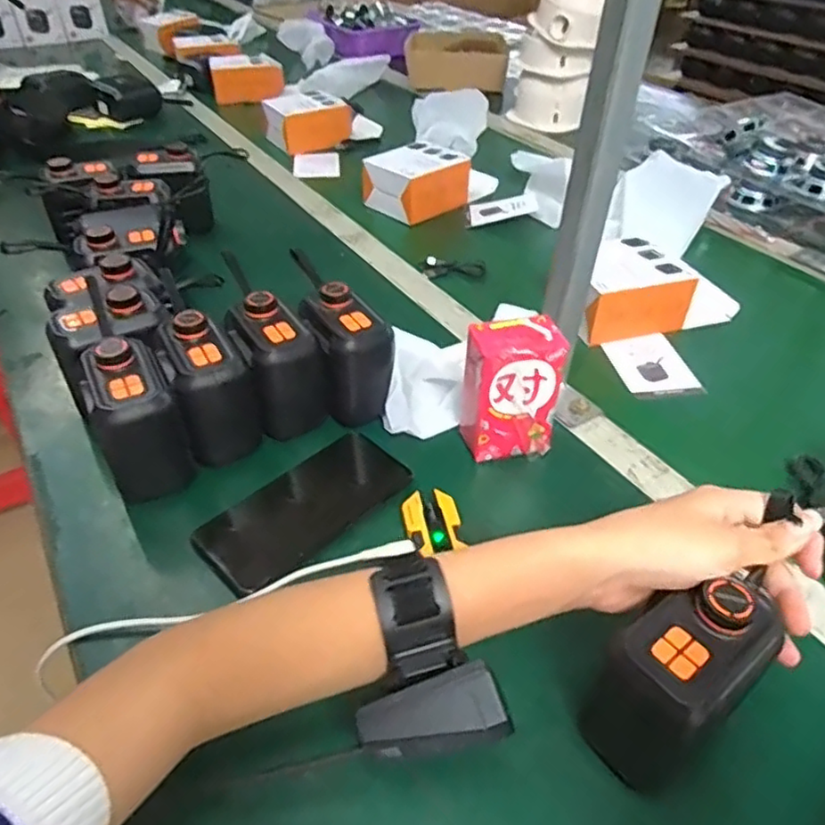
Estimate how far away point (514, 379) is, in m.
0.476
